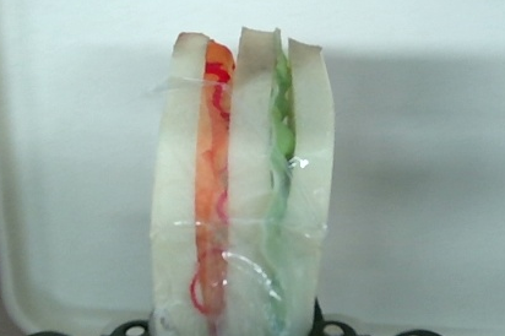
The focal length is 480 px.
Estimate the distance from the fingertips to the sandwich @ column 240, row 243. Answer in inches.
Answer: 2.5
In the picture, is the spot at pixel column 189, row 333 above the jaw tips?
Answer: no
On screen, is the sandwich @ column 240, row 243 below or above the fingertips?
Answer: above
